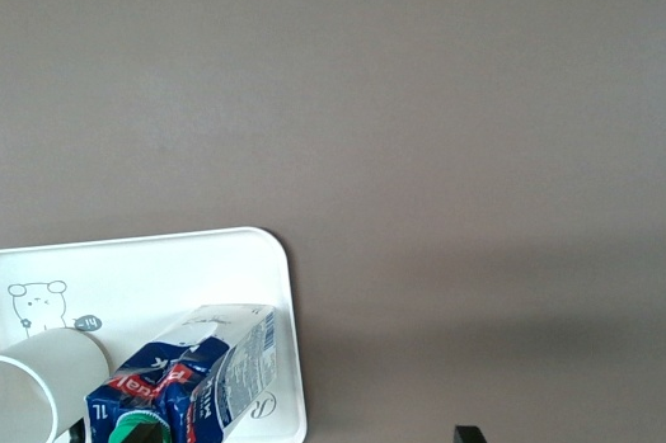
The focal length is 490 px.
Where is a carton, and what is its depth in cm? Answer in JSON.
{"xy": [196, 392], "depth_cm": 28.8}
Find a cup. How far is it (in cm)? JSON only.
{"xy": [14, 397], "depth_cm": 45.3}
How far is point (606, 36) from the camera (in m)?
0.385
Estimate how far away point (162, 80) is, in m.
0.423
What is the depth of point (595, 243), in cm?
41.4
